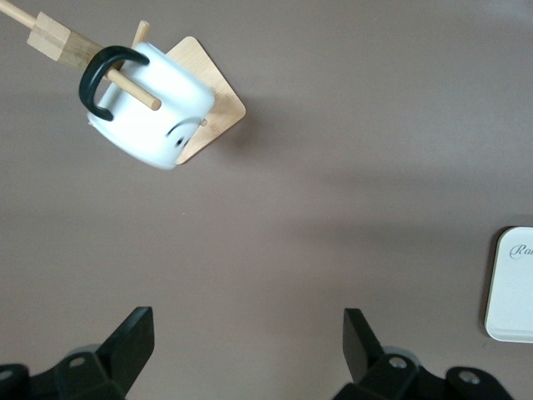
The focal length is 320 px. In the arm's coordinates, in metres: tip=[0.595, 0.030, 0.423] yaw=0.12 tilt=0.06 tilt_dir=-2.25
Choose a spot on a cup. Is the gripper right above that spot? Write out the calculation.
Cup: at (154, 137)
Spot straight below the gripper: (274, 207)
Gap right in the image ~ -0.096 m
Gap up in the image ~ 0.106 m
Image right, in the arm's axes = (cos(yaw), sin(yaw)) = (cos(0.12), sin(0.12)) = (0.993, 0.120)
Image up, in the arm's axes = (-sin(yaw), cos(yaw)) = (-0.120, 0.993)
Move = gap right * image right + gap up * image up = -0.096 * (0.993, 0.120) + 0.106 * (-0.120, 0.993) = (-0.108, 0.094) m
Goal = tip + move = (0.595, 0.030) + (-0.108, 0.094) = (0.487, 0.124) m
Length of the move = sqrt((-0.108)**2 + 0.094**2) = 0.143 m
Lined up (within 0.02 m)? 0.143 >= 0.02, so no
